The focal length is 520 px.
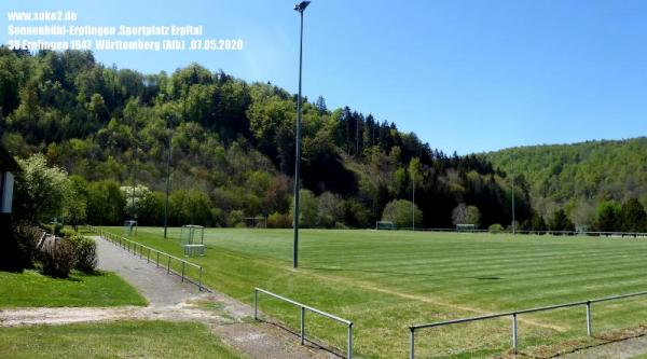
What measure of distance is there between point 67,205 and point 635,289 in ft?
183

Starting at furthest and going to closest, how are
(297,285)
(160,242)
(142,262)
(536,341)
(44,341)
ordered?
(160,242) → (142,262) → (297,285) → (536,341) → (44,341)

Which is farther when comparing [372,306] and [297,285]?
[297,285]

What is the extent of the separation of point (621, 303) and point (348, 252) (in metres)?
22.1

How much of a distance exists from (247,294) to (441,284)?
828 cm

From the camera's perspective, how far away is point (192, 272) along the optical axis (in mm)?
24766

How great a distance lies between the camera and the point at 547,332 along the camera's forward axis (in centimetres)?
1366

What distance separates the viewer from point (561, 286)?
21.2 meters

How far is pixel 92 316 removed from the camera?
13.8 meters

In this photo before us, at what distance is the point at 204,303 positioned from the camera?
16422 mm

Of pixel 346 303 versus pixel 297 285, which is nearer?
pixel 346 303

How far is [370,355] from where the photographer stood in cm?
1134

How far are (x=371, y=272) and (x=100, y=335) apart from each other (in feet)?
53.5

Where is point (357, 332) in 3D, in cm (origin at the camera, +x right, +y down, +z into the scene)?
(87, 393, 1336)

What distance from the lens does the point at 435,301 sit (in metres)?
17.9

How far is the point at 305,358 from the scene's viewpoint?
10453 mm

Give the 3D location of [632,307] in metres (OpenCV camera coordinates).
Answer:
(10.15, 4.21, 17.09)

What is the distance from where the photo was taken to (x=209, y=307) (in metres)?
15.8

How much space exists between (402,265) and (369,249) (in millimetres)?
12938

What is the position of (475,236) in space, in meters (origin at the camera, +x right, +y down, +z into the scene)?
(21.39, 8.07, 73.50)

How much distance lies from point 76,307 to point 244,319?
4.93m

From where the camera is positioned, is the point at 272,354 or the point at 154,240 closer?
the point at 272,354

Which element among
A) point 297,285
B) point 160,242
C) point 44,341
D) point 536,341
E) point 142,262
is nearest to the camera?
point 44,341
